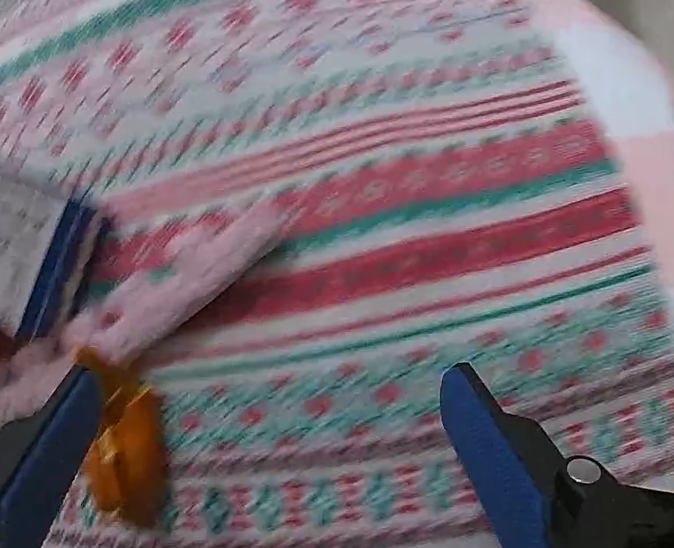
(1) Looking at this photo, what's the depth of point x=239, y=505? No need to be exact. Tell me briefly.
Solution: Looking through the camera, point x=239, y=505 is about 6 inches away.
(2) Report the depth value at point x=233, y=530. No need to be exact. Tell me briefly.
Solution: In this image, the depth of point x=233, y=530 is roughly 6 inches.
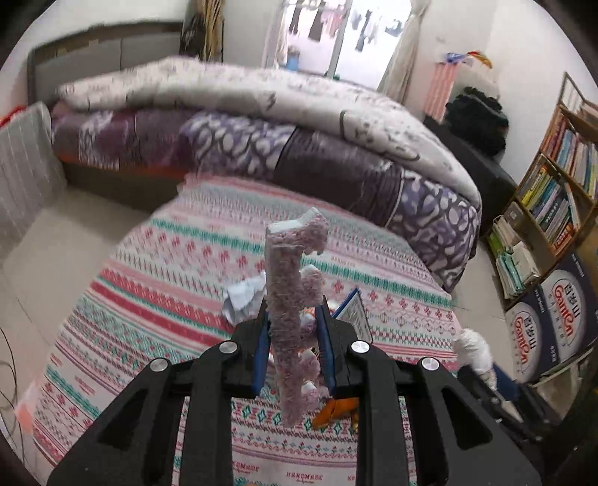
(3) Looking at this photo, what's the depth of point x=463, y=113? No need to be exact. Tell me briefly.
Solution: Looking through the camera, point x=463, y=113 is about 44 inches away.
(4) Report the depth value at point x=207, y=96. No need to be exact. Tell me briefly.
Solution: In this image, the depth of point x=207, y=96 is roughly 20 inches.
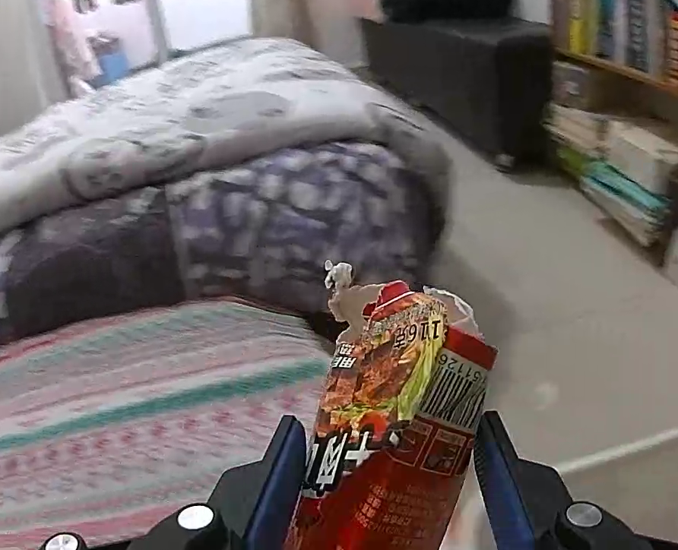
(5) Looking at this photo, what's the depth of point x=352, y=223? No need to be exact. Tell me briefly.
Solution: Looking through the camera, point x=352, y=223 is about 20 inches away.
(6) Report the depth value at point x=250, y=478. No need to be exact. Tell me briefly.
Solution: In this image, the depth of point x=250, y=478 is roughly 4 inches.
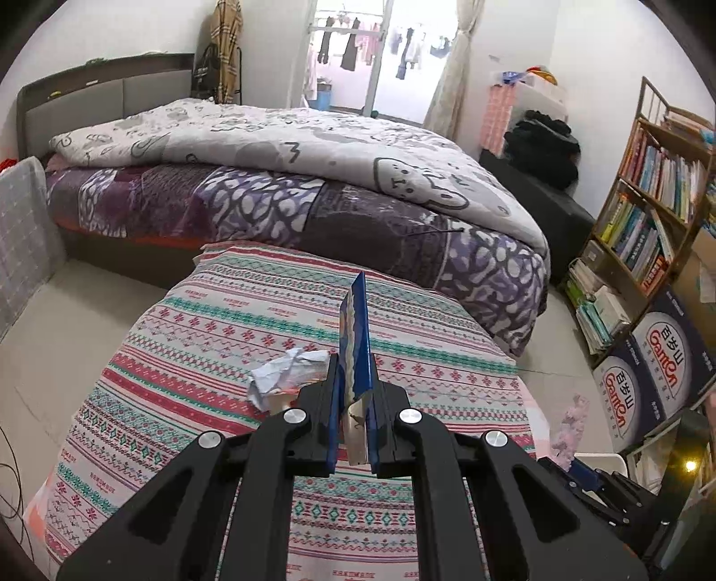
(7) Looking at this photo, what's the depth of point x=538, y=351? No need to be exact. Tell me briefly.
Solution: Looking through the camera, point x=538, y=351 is about 31 inches away.
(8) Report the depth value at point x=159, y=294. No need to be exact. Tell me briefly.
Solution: In this image, the depth of point x=159, y=294 is roughly 28 inches.
